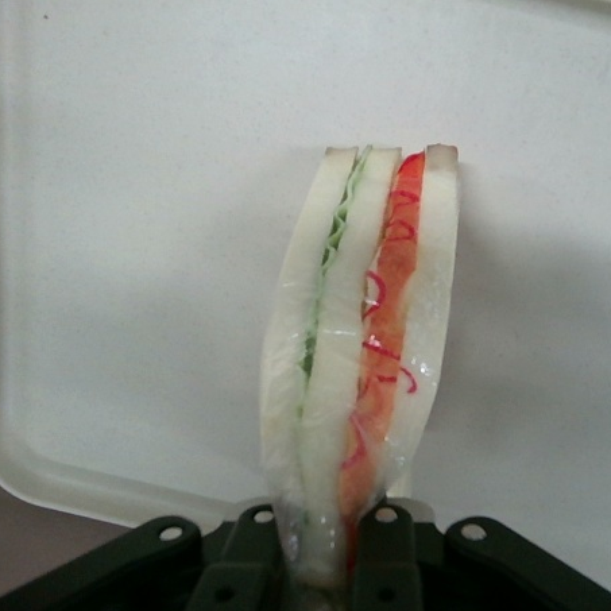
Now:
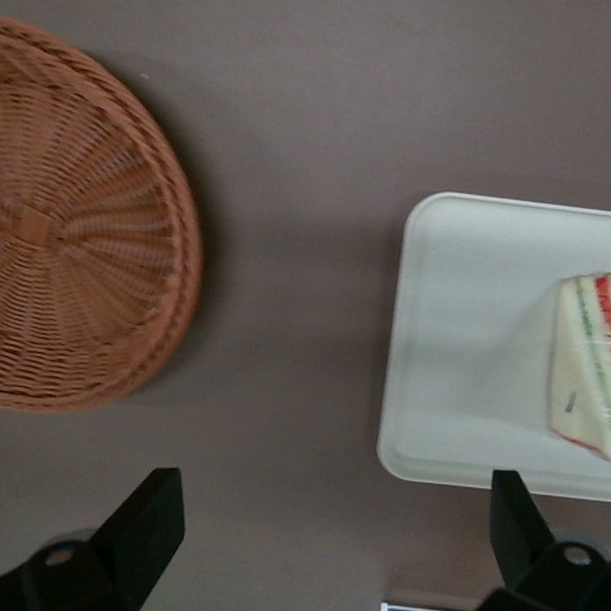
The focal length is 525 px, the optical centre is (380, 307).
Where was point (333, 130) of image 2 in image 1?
out of view
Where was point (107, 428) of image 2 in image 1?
out of view
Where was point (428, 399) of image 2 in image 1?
[73, 358]
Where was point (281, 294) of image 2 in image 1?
out of view
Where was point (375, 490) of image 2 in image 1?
[0, 516]
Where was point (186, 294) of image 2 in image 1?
out of view
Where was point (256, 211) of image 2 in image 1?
out of view
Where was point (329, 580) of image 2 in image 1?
out of view
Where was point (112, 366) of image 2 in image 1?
out of view
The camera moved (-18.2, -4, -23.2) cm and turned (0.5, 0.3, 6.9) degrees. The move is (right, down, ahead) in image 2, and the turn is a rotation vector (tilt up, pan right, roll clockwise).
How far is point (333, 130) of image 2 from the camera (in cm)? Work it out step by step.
Match in image 1: out of view, so can't triangulate
Estimated depth ≈ 40.4 cm
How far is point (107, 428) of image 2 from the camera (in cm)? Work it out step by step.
Match in image 1: out of view, so can't triangulate
Estimated depth ≈ 49.3 cm
